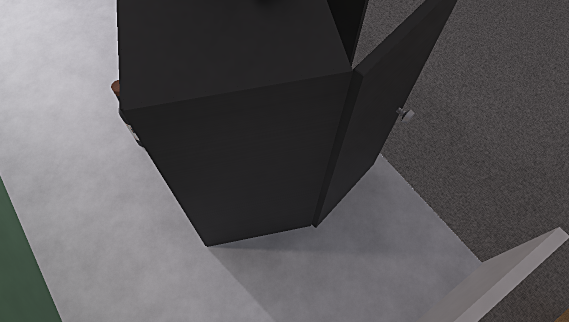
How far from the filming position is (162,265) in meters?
0.923

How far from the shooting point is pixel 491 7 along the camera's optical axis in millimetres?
2224

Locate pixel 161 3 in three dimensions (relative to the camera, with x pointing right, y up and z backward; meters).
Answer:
(-0.145, 0.185, -0.472)

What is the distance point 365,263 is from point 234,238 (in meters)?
0.293

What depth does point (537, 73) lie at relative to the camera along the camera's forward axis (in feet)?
6.708

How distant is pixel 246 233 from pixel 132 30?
0.554m

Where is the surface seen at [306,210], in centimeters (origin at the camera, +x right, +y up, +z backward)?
(4.3, -10.0, -85.0)

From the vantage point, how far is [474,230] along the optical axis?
171.2 centimetres

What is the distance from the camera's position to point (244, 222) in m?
0.834

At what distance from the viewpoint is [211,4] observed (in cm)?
47.3

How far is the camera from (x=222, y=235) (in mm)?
884

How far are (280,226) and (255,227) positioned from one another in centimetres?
6.2

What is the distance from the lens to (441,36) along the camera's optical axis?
213.3 cm

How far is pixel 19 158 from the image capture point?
3.352ft

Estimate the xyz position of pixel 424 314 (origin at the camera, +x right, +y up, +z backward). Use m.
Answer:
(0.288, -0.316, -0.892)
